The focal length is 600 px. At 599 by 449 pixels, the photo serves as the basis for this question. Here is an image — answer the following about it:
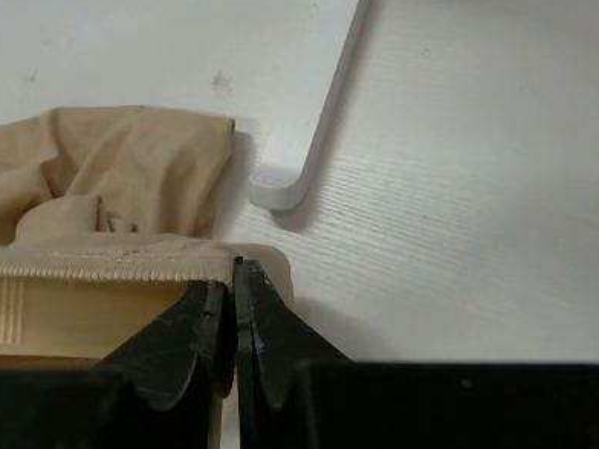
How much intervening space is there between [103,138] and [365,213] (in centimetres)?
19.2

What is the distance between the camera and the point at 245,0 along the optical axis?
0.435m

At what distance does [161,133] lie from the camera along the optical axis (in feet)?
1.294

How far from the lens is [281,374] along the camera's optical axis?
0.257 feet

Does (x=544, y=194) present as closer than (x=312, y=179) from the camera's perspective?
Yes

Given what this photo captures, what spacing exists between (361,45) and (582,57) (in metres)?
0.126

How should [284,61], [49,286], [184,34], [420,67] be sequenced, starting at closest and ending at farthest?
[49,286], [420,67], [284,61], [184,34]

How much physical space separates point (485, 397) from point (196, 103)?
1.335 feet

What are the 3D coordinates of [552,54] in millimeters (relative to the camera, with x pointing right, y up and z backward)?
(139, 95, -344)

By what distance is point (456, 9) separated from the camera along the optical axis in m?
0.372

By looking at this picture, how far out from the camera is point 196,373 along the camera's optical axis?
79 millimetres

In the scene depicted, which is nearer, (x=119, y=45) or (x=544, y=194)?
(x=544, y=194)

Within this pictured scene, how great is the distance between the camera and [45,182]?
40.9 centimetres

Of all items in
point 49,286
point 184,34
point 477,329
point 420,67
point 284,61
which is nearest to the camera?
point 49,286

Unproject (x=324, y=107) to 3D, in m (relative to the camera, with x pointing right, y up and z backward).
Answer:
(0.015, 0.071, -0.366)

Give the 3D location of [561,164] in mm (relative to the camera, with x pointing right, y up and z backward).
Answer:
(134, 32, -325)

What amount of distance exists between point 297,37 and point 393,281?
18.2 centimetres

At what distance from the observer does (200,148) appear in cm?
38.5

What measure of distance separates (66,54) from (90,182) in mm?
153

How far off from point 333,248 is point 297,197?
36mm

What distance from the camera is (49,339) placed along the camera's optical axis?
151mm

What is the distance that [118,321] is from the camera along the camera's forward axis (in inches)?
5.97
